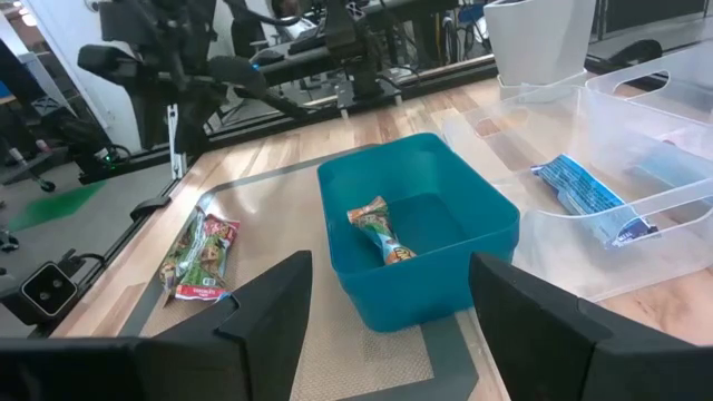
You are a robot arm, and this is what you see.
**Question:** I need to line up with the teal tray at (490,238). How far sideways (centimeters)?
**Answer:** Right 7.0cm.

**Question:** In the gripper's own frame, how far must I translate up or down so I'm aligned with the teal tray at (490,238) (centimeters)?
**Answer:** Down 4.2cm.

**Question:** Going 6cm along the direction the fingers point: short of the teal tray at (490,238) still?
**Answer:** Yes.

